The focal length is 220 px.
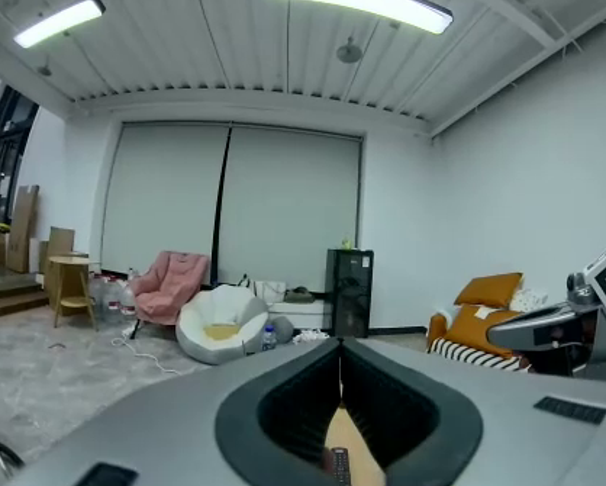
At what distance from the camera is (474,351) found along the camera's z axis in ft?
3.84

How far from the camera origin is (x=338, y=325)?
2.00 metres

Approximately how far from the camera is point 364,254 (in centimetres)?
202.1

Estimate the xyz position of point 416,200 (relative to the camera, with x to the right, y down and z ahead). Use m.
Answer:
(1.458, -0.543, 2.547)

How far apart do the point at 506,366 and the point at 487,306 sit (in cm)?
54.1

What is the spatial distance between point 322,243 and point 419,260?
126.3 centimetres

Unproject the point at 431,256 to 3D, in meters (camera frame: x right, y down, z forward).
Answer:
(1.647, 0.184, 2.528)

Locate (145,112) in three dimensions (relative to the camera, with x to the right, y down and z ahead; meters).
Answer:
(-2.182, -1.706, 2.422)

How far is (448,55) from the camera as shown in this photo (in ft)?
4.43

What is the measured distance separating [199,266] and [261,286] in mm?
745

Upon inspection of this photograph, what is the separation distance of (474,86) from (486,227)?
60.02 inches

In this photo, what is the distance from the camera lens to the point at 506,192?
1.46m

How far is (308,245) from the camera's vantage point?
2.68 metres

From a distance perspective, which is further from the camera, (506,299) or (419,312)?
(419,312)

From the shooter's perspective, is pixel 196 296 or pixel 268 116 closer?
pixel 196 296

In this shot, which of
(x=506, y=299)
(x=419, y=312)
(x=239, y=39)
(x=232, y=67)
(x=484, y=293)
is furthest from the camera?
(x=419, y=312)

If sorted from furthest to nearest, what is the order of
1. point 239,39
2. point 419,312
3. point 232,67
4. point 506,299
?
point 419,312 → point 232,67 → point 239,39 → point 506,299

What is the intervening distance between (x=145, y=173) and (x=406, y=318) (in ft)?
12.80

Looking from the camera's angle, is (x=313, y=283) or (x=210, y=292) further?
(x=313, y=283)

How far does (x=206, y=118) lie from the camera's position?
260.2cm

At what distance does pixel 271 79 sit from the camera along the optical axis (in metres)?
2.18

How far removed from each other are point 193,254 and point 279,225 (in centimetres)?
108.3

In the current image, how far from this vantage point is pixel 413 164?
8.412 ft
